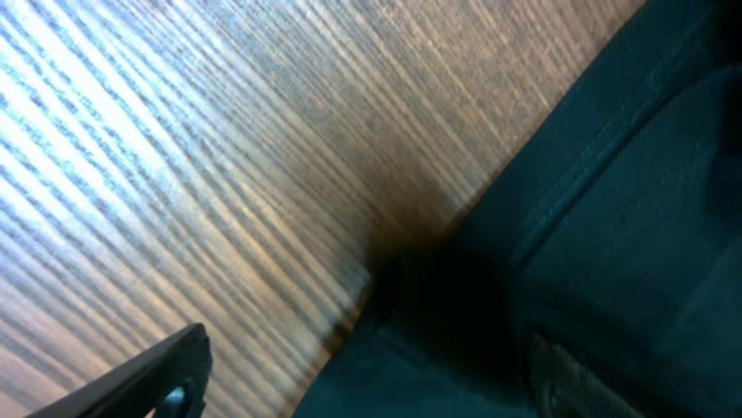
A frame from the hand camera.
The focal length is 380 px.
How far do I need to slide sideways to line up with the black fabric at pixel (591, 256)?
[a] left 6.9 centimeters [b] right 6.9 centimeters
[b] right 6.9 centimeters

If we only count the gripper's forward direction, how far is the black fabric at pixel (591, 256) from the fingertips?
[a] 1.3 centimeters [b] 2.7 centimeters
[b] 2.7 centimeters

